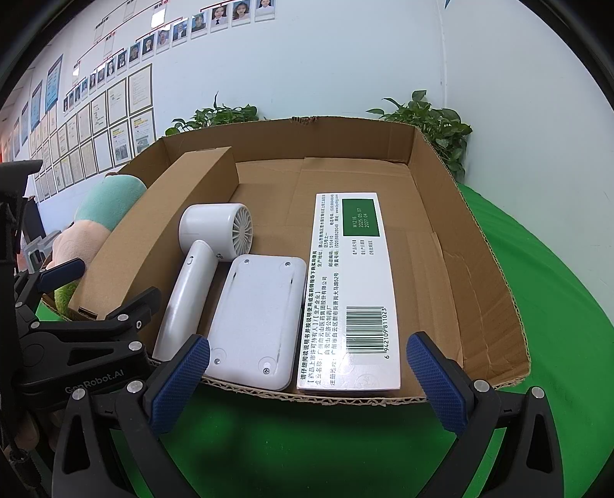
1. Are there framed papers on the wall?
Yes, several on the left.
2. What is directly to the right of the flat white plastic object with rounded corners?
A white box with printed text and a barcode is next to it.
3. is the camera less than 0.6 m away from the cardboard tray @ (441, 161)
Yes.
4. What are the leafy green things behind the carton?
Plants.
